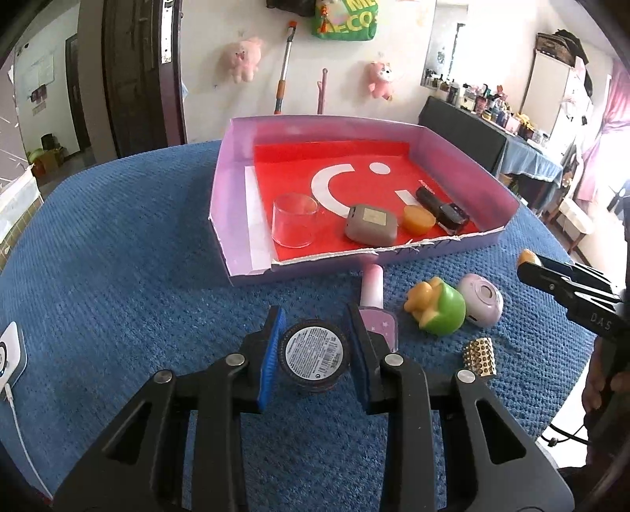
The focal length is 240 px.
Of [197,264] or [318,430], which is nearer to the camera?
[318,430]

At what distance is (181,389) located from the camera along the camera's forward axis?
0.063 meters

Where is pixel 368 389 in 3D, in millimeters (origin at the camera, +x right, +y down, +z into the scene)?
(18, 44, 67)

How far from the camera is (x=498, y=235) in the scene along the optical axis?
0.717 ft

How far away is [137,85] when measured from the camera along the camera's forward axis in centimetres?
49.2

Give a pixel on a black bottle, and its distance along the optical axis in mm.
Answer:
(443, 206), 254 mm

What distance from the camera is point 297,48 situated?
35.61 inches

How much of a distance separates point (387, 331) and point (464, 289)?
0.281 ft

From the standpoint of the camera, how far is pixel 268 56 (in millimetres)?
912

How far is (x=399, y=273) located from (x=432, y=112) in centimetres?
154.8

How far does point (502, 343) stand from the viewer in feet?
0.514

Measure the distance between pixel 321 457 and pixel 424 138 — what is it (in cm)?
43.3

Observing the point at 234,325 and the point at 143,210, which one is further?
the point at 143,210

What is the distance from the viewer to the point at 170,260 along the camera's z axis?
19.1cm

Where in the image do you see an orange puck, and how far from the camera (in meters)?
(418, 218), 0.237 meters

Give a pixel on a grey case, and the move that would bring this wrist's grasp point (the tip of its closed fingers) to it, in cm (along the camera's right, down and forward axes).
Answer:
[370,223], offset (5.2, -6.0, 8.4)

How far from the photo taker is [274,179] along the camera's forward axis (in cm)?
29.2

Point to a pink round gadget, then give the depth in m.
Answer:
[482,299], 0.162 m

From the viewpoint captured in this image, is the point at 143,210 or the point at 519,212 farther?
the point at 519,212

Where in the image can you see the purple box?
[237,252]

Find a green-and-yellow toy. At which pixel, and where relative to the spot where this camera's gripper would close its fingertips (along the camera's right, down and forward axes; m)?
(436, 311), offset (0.086, 0.007, 0.018)

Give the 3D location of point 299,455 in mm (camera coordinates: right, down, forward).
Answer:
(-8, 117, 103)

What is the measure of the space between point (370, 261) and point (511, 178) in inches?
89.82
